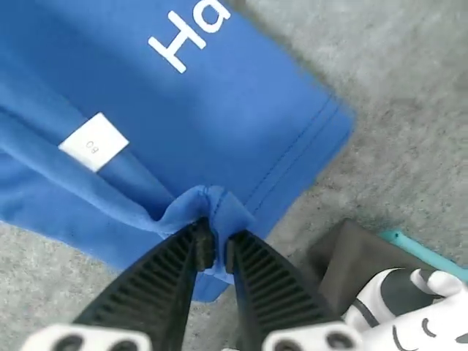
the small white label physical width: 0.9 inches.
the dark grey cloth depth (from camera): 7.0 inches.
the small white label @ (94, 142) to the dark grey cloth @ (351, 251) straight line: 5.6 inches.
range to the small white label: 6.3 inches.
